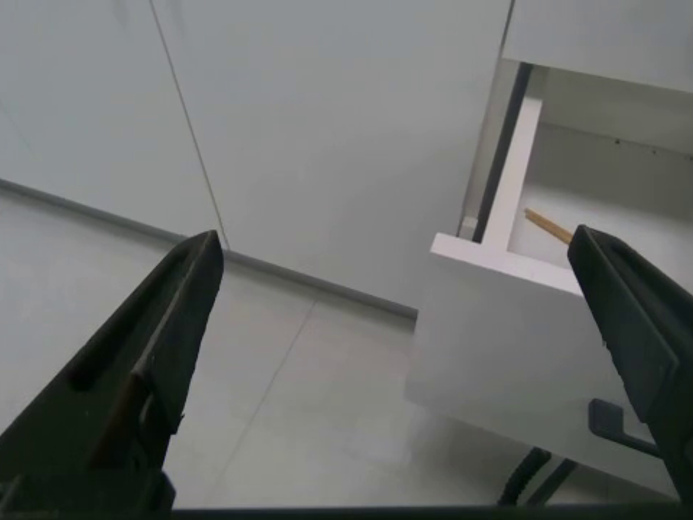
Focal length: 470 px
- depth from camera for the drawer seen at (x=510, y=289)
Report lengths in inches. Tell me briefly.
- Roughly 10.9 inches from the viewpoint.
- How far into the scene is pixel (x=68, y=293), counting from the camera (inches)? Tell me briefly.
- 35.3 inches or so.
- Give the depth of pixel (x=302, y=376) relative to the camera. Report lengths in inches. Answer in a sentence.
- Pixel (x=302, y=376) sits about 30.6 inches away.
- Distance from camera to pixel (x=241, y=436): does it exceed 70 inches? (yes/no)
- No.
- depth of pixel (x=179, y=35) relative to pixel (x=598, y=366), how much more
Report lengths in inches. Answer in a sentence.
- The gap is 9.6 inches.
